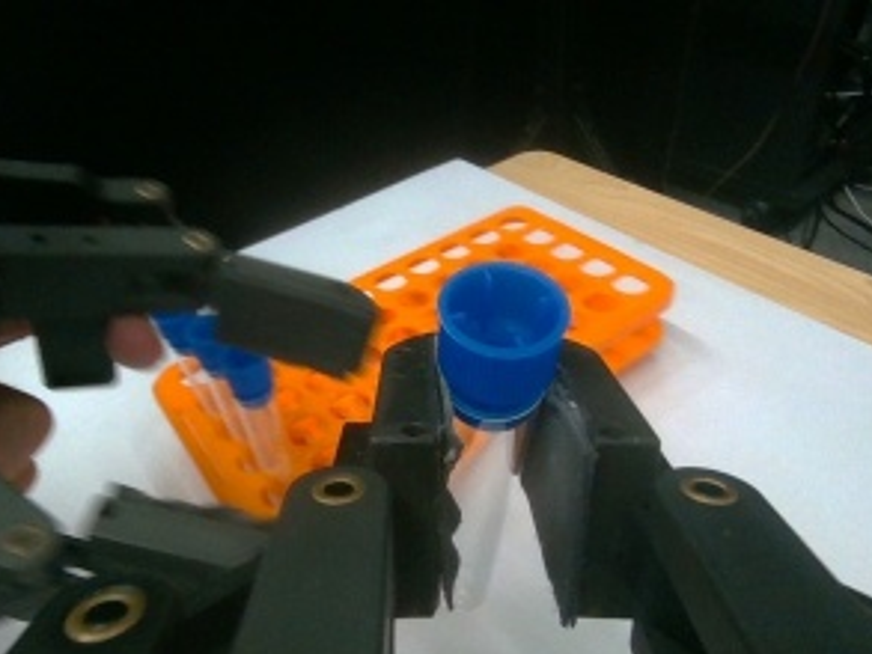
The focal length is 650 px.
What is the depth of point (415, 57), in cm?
131.2
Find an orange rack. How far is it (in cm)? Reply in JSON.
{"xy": [507, 233], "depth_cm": 38.4}
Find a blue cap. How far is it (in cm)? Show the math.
Location: (504, 304)
Endpoints: (438, 346), (560, 346)
Size in the image = 560 - 438 = 122 px
True size: about 1.5 cm
Distance from the camera = focal length * true size / size in the image = 650 * 1.5 / 122 = 8.0 cm
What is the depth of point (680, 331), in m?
0.374
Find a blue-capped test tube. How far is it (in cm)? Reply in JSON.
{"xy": [248, 373], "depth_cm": 20.8}
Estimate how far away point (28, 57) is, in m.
0.765
